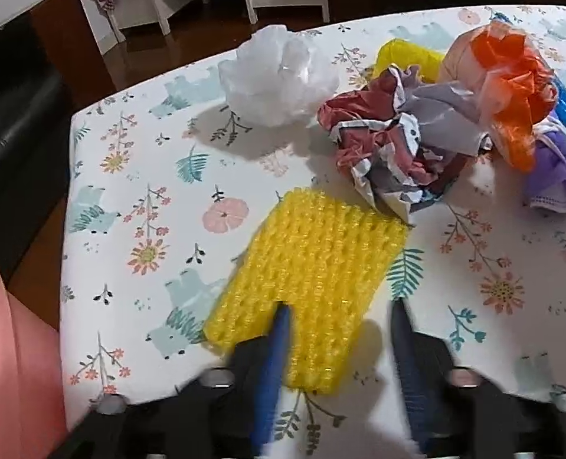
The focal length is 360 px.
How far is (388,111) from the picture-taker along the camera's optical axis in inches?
6.35

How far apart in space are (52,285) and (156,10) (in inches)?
57.10

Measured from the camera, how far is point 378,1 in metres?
1.139

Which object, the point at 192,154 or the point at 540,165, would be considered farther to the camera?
the point at 192,154

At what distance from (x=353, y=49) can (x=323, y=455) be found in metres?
0.259

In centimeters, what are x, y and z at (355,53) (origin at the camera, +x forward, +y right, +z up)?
(24.5, 5.0, 13.1)

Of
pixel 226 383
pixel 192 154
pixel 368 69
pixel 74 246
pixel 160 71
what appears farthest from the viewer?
pixel 160 71

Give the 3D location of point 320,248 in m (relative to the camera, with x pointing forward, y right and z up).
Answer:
(0.143, 0.015, -0.007)

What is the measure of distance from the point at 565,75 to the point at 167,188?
30.3 cm

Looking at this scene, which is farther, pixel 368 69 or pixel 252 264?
pixel 368 69

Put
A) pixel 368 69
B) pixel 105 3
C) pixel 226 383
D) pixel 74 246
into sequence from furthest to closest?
pixel 105 3, pixel 368 69, pixel 74 246, pixel 226 383

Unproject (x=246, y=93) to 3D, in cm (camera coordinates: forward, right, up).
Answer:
(17.5, -2.0, 6.8)

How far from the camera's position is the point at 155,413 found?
7.3 centimetres

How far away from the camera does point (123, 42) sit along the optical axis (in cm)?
174.2

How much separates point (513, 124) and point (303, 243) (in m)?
0.103

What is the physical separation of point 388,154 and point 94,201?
0.541ft

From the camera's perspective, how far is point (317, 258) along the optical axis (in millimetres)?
142

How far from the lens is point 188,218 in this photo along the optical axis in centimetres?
18.0

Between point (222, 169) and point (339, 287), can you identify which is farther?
point (222, 169)

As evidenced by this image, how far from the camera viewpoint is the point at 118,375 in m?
0.136

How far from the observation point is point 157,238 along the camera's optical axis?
177mm

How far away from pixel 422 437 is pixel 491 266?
3.85 inches

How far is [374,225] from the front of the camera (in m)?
0.146
